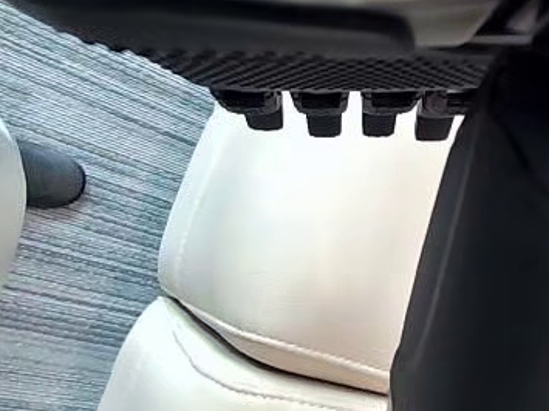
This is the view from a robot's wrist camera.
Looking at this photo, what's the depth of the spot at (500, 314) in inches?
That's 2.3 in.
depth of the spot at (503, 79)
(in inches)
It's about 2.3 in away.
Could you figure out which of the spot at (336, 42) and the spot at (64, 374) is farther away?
That would be the spot at (64, 374).
